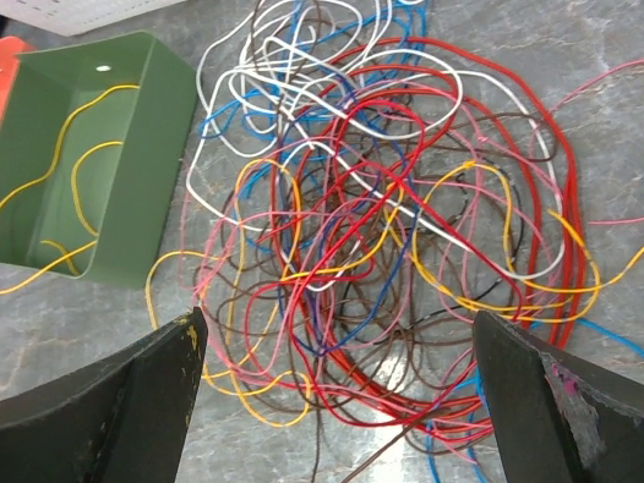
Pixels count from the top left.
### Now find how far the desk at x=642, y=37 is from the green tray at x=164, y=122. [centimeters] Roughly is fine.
about 34 centimeters

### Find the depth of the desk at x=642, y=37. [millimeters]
about 269 millimeters

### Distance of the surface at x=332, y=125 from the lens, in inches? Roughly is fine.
about 13 inches

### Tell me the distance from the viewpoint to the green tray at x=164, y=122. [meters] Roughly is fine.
about 0.40 meters

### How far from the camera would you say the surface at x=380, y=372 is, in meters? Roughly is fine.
about 0.29 meters

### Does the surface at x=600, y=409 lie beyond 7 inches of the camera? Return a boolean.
false

